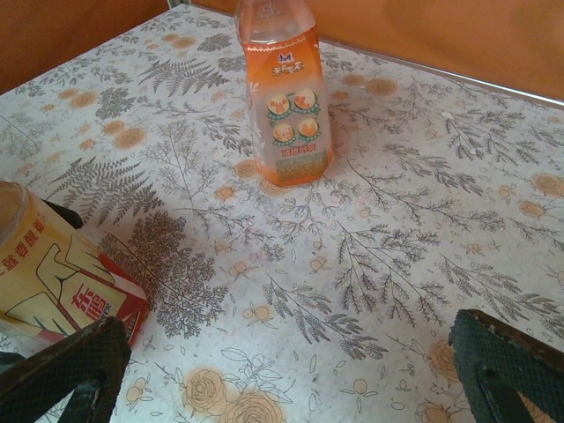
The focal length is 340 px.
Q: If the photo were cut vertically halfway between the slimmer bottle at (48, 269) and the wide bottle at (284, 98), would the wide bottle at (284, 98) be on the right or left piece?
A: right
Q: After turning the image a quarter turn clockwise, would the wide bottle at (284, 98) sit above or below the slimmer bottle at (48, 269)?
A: below
